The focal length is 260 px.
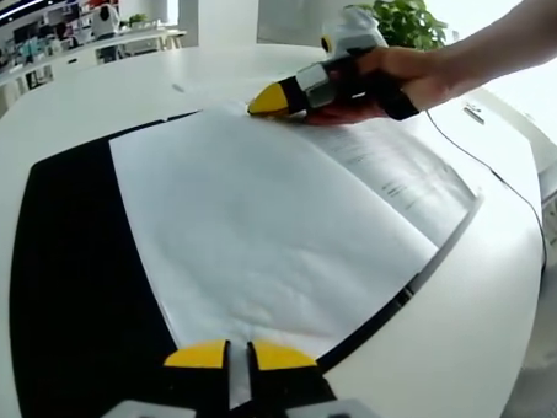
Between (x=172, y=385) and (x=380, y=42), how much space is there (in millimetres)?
337

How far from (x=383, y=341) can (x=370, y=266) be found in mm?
50

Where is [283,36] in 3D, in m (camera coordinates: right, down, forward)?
(0.153, -2.261, 2.862)

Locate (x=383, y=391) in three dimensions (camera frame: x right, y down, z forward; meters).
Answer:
(0.061, 0.095, 0.105)

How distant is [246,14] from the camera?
229.5 cm

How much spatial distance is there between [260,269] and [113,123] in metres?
0.290

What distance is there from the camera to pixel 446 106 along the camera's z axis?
68.1cm

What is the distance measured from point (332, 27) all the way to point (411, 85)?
0.115 m

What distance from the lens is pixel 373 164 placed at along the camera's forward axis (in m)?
0.249

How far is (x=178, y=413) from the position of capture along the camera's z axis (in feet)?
0.163

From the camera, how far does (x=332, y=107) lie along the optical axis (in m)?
0.272

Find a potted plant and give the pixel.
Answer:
[411,14]

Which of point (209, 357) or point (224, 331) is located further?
point (224, 331)

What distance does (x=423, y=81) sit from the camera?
21.4 centimetres

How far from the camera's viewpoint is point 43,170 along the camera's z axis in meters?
0.198

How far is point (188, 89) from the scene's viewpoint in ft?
1.306

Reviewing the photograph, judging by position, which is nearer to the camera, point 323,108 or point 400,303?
point 400,303

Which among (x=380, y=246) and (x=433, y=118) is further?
(x=433, y=118)
